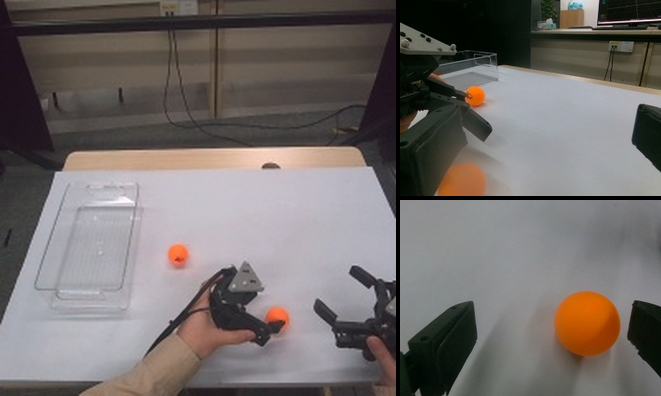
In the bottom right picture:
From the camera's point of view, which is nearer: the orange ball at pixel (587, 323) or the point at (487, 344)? The orange ball at pixel (587, 323)
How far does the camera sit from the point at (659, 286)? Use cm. 17.4 centimetres
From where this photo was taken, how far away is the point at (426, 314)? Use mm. 126 millimetres
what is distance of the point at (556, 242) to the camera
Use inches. 7.5 inches
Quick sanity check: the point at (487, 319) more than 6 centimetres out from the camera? Yes
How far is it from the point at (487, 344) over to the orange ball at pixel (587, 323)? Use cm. 6.7 centimetres
